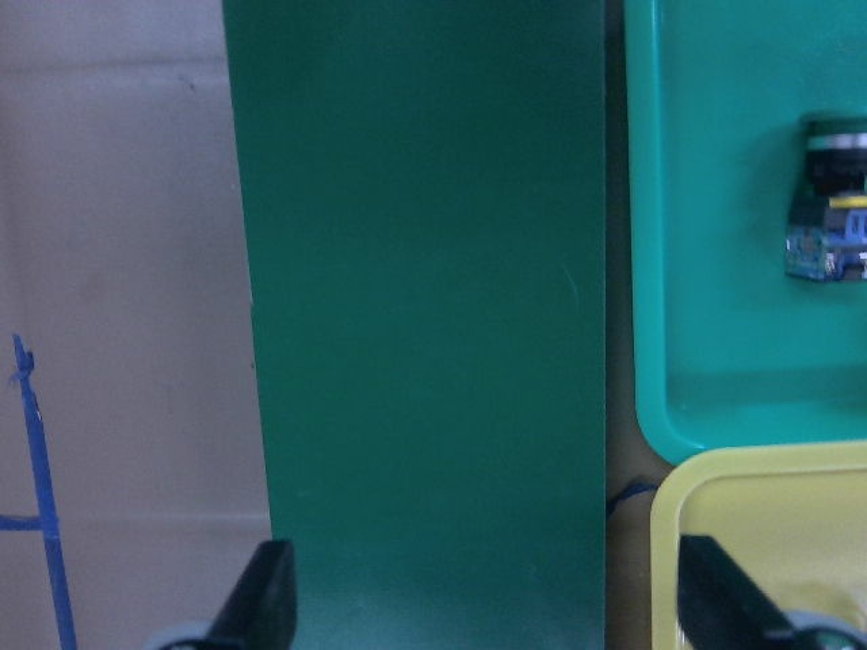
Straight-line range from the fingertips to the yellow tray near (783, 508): 254 mm.
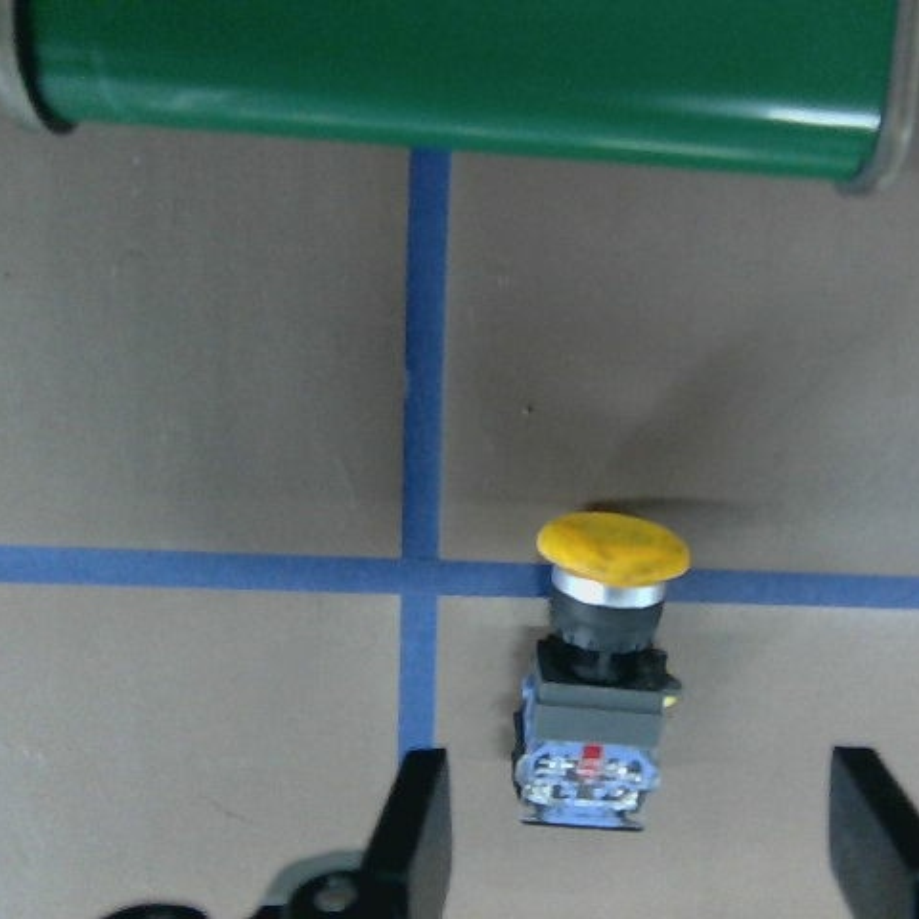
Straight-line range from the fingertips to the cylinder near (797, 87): 128 mm.
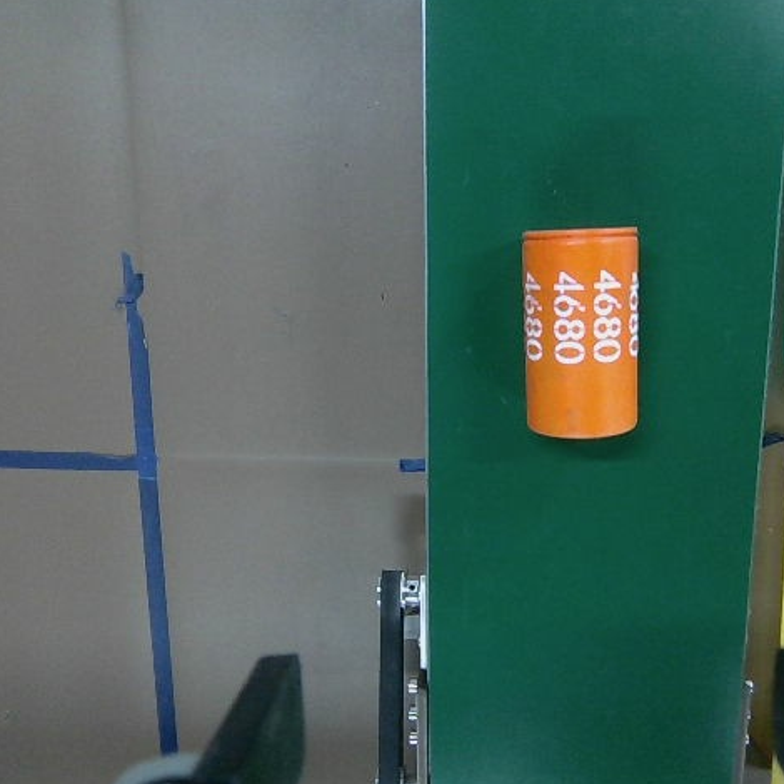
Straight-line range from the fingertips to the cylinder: 170 mm.
